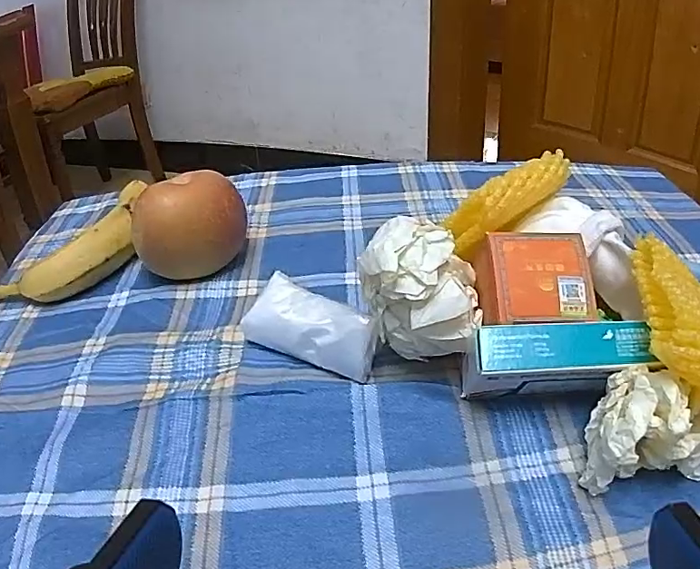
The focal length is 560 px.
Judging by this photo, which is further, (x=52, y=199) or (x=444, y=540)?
(x=52, y=199)

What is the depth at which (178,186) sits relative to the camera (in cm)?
32.0

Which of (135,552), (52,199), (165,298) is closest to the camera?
(135,552)

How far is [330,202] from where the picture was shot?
0.421 m

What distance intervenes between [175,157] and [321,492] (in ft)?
6.395

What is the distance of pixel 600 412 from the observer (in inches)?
7.65

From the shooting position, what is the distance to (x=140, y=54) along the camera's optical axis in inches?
69.40

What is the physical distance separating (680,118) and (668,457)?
5.013ft

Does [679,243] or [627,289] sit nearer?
[627,289]

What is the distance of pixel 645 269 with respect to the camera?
0.671ft

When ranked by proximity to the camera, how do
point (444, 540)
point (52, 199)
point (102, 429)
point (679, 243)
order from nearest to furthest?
point (444, 540), point (102, 429), point (679, 243), point (52, 199)

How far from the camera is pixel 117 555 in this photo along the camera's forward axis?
0.083 m

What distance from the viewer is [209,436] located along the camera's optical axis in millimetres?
237

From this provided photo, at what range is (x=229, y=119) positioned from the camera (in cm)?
177.3

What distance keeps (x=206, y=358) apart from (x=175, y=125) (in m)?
1.802

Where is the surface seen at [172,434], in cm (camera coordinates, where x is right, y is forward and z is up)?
(-8.2, 23.9, -6.6)

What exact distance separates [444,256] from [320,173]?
0.268m

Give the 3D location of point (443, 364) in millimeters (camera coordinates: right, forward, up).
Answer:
(45, 265, -38)

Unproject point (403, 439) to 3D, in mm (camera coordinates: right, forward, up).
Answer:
(22, 229, -65)

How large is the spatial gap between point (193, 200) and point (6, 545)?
21.1 centimetres

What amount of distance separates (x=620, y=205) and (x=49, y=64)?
2.276 m

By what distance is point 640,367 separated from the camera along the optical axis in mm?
194

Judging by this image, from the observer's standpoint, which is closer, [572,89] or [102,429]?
[102,429]
